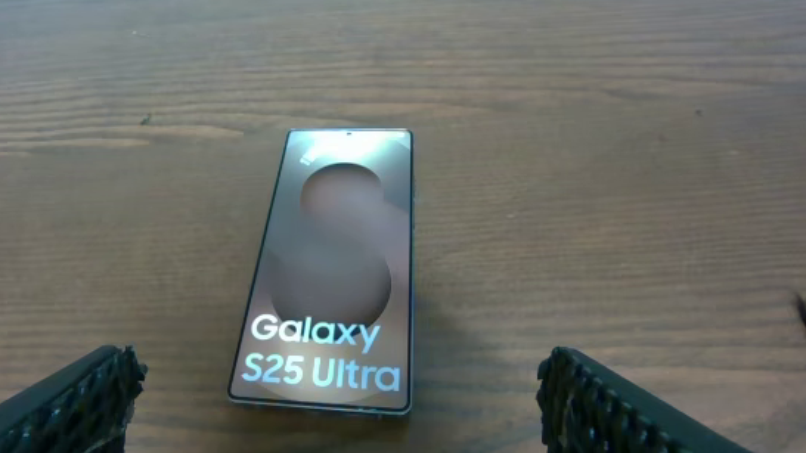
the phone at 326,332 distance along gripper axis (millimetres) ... 94
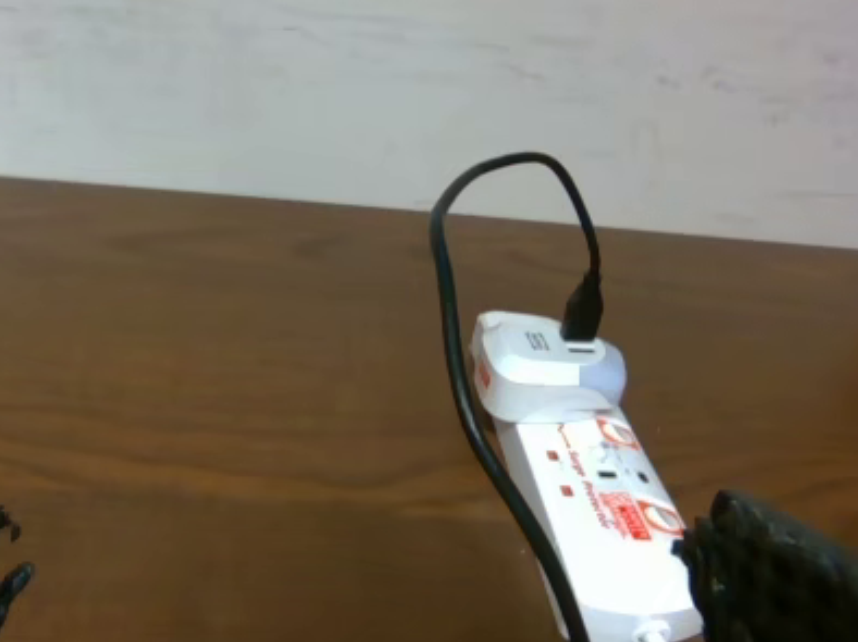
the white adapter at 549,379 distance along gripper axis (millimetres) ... 224
